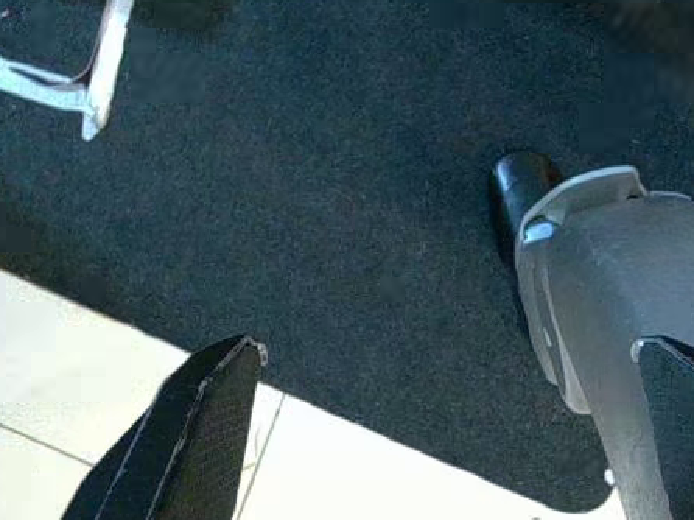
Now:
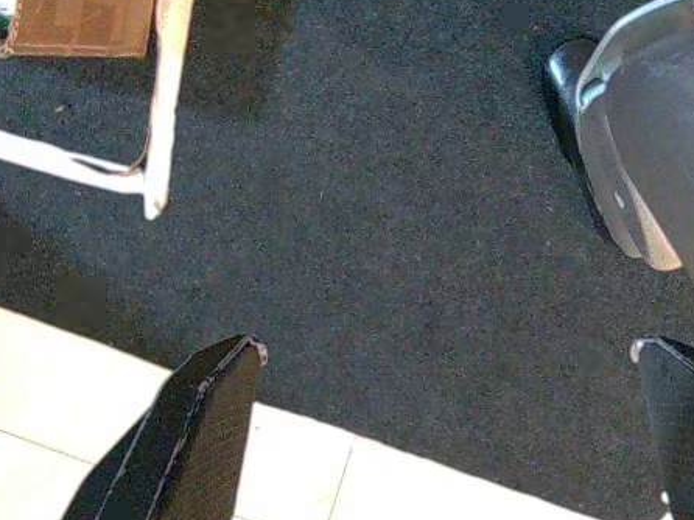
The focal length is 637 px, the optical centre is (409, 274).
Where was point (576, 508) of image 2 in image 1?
[514, 487]
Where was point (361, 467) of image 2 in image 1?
[289, 426]
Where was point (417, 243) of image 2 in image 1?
[364, 181]
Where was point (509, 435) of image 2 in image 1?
[448, 401]
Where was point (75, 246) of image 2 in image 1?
[2, 165]
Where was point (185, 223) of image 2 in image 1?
[124, 146]
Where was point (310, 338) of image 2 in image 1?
[245, 279]
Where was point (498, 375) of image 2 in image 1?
[440, 334]
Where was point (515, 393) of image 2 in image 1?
[456, 353]
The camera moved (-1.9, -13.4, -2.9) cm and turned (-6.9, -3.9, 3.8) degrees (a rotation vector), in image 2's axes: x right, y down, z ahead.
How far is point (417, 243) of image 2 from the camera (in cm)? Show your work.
In image 1: (364, 181)
Lens distortion: small
Corrected for the turn = (364, 181) rotated by (6.9, 3.9, -3.8) degrees = (398, 103)
Disparity in y = 103 - 243 = -140 px
Pixels from centre = 103 - 274 = -171 px
Depth = (focal length * move down - pixels from centre * move ahead) / disparity = (637 * (-13.4) - (-171) * (-2.9)) / (-140) = (-8535.8 - 495.9) / (-140) = -9031.7 / (-140) = 64.5 cm
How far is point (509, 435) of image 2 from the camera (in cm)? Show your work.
In image 1: (448, 401)
Lens distortion: small
Corrected for the turn = (448, 401) rotated by (6.9, 3.9, -3.8) degrees = (497, 319)
Disparity in y = 319 - 435 = -116 px
Pixels from centre = 319 - 274 = 45 px
Depth = (focal length * move down - pixels from centre * move ahead) / disparity = (637 * (-13.4) - 45 * (-2.9)) / (-116) = (-8535.8 - (-130.5)) / (-116) = -8405.3 / (-116) = 72.5 cm
